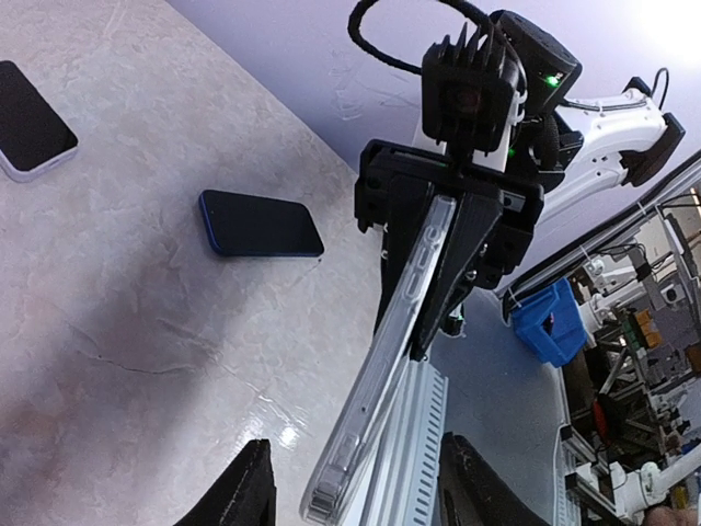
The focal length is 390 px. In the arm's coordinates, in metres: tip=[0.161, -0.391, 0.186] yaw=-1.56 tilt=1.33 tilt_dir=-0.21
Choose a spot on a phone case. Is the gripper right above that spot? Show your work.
Phone case: pixel (342, 465)
Where the gripper would land: (343, 459)
Offset right in the picture ~ 0.000 m
Offset up in the picture ~ -0.002 m
Picture right, in the arm's axes = (cos(yaw), sin(yaw)) = (cos(-1.56), sin(-1.56)) = (0.011, -1.000)
Picture up, in the arm's axes = (-sin(yaw), cos(yaw)) = (1.000, 0.011)
Move = offset right * picture right + offset up * picture up = 0.000 * (0.011, -1.000) + (-0.002) * (1.000, 0.011) = (-0.002, 0.000) m
Goal = tip + move = (0.161, -0.391) + (-0.002, 0.000) = (0.159, -0.391) m
Distance to move = sqrt((-0.002)**2 + 0.000**2) = 0.002 m
Lined up (within 0.02 m)? 0.002 < 0.02, so yes
